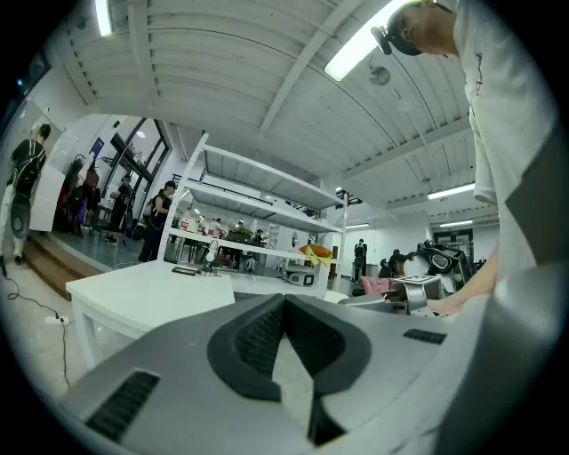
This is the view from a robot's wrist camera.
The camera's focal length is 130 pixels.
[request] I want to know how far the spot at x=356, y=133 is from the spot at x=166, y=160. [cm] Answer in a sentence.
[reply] The direct distance between the spot at x=356, y=133 and the spot at x=166, y=160 works out to 717 centimeters.
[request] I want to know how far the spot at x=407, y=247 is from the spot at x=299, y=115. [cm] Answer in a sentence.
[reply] The direct distance between the spot at x=407, y=247 and the spot at x=299, y=115 works out to 491 centimeters.
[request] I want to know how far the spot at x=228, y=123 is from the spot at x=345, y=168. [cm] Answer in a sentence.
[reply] The direct distance between the spot at x=228, y=123 and the spot at x=345, y=168 works out to 228 centimeters.
